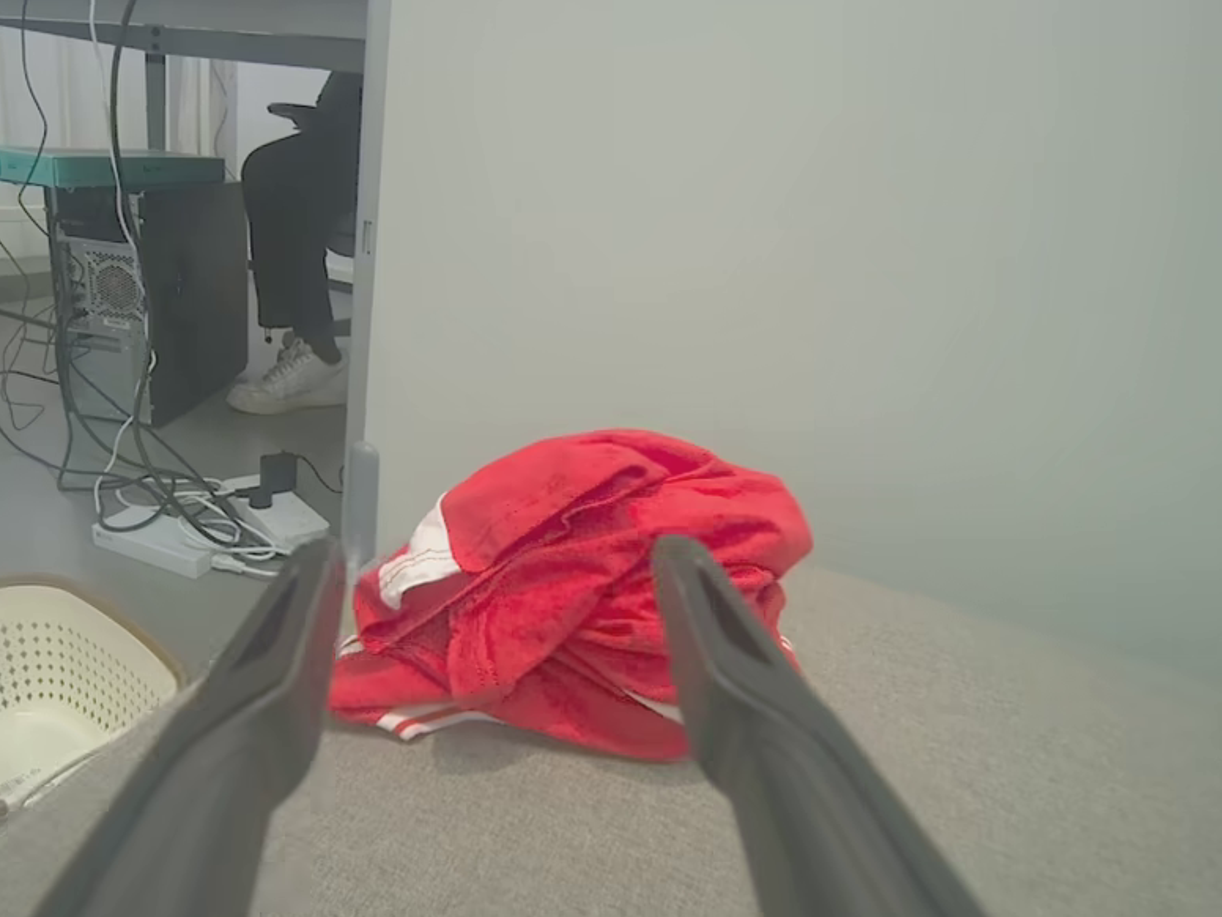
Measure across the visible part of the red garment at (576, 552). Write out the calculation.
Actual span: about 12.0 cm
Edge pixels: (560, 740), (587, 431)
Apparent span = sqrt((587 - 560)^2 + (740 - 431)^2) = 310 px
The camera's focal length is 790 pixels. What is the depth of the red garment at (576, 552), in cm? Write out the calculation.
Depth = focal length * actual span / apparent span = 790 * 12.0 / 310 = 30.6 cm
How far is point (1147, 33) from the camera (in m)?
0.545
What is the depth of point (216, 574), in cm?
103.9
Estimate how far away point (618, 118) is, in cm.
70.6
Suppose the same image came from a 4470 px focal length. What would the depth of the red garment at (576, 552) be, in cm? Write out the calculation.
Depth = focal length * actual span / apparent span = 4470 * 12.0 / 310 = 173.0 cm
